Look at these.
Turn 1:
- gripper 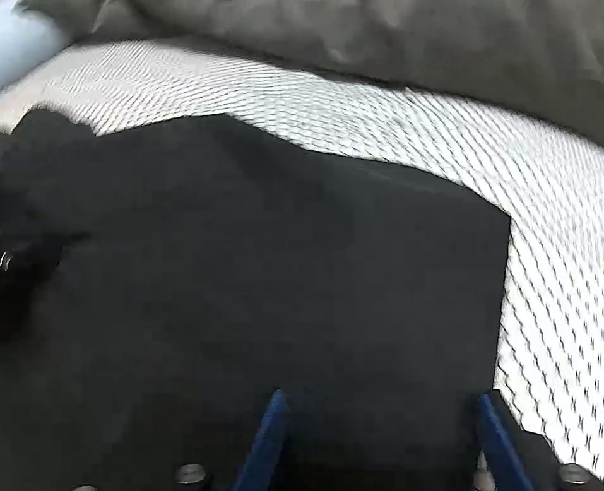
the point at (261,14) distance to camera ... 15.3 in
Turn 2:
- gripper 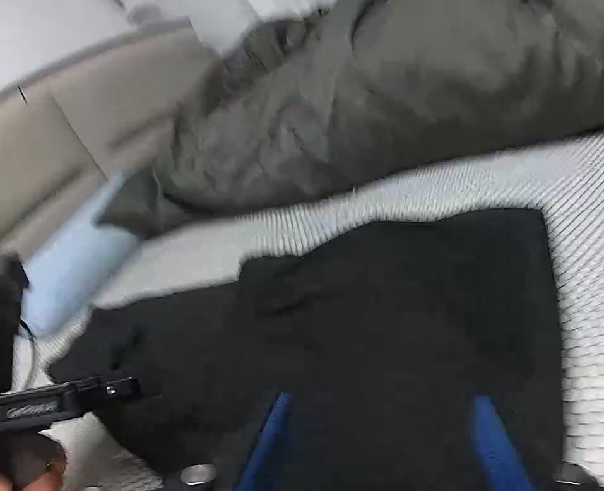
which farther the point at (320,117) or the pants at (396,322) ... The point at (320,117)
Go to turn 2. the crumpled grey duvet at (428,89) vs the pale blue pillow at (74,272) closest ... The crumpled grey duvet
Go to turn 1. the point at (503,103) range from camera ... 13.1 in
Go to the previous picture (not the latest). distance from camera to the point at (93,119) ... 13.6 in
